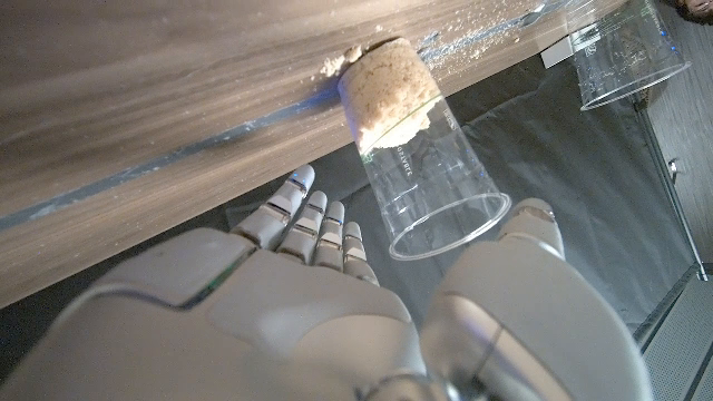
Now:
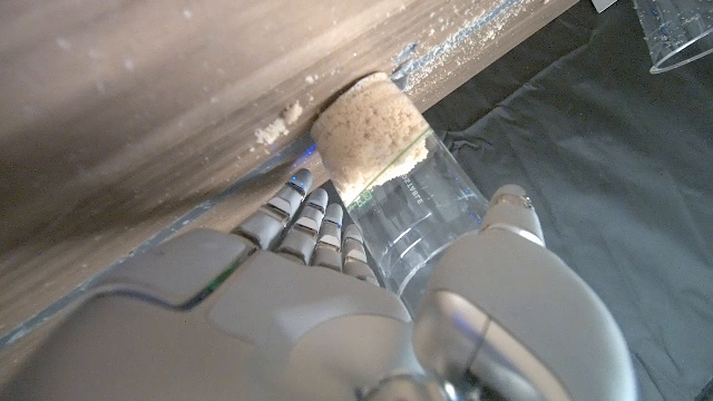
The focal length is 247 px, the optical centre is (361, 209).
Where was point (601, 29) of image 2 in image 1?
[546, 81]
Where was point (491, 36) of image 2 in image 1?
[476, 55]
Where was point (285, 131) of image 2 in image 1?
[338, 70]
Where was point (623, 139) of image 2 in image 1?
[555, 171]
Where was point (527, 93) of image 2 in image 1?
[489, 118]
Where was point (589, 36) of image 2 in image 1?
[538, 85]
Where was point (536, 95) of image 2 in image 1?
[496, 122]
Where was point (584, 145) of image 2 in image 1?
[527, 170]
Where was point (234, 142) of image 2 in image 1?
[311, 62]
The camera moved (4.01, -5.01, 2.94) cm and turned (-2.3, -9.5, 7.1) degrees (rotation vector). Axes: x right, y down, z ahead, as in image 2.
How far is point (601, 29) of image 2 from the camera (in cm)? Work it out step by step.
Match in image 1: (546, 81)
Lens distortion: small, but non-square pixels can throw off triangulation
Depth: about 55.5 cm
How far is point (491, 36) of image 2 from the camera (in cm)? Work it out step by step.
Match in image 1: (476, 55)
Lens distortion: small, but non-square pixels can throw off triangulation
Depth: about 25.8 cm
